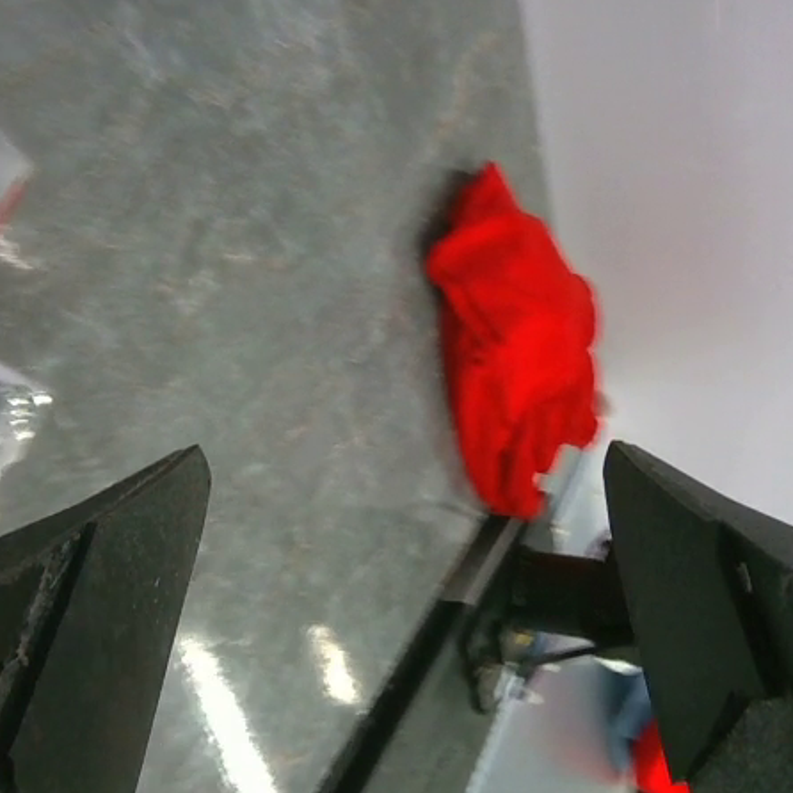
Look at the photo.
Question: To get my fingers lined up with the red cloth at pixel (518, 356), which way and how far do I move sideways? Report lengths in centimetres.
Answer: Approximately 7.3 cm to the right.

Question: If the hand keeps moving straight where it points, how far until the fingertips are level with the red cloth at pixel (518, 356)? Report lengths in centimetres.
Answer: 22.8 cm along the approach axis.

